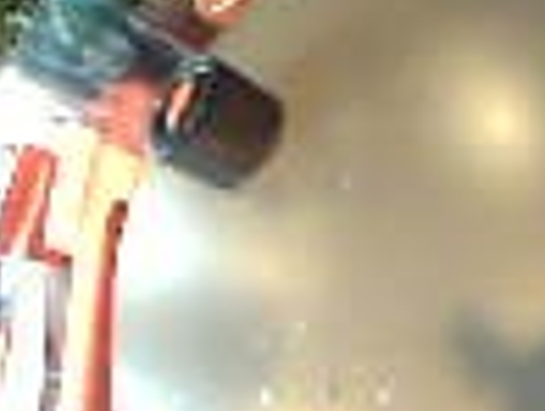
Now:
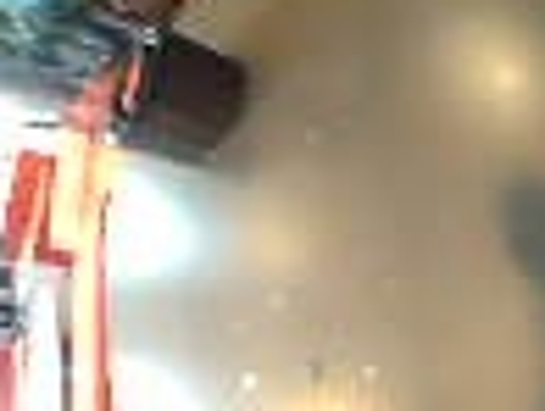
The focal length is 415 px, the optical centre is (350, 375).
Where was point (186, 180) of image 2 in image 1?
[218, 205]
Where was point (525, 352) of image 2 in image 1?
[514, 398]
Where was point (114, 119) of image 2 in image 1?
[157, 138]
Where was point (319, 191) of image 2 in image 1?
[342, 237]
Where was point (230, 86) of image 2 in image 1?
[269, 120]
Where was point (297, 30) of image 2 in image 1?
[332, 81]
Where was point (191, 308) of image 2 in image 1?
[205, 327]
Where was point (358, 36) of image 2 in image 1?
[390, 98]
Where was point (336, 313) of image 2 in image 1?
[349, 349]
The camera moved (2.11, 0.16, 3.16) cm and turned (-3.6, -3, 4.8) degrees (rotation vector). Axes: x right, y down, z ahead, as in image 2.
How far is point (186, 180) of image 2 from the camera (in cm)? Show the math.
Same point in image 1: (218, 205)
Lens distortion: too large to triangulate
Depth by eye ≈ 38.6 cm
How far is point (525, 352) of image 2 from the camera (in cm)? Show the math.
Same point in image 1: (514, 398)
Lens distortion: too large to triangulate
Depth by eye ≈ 19.1 cm
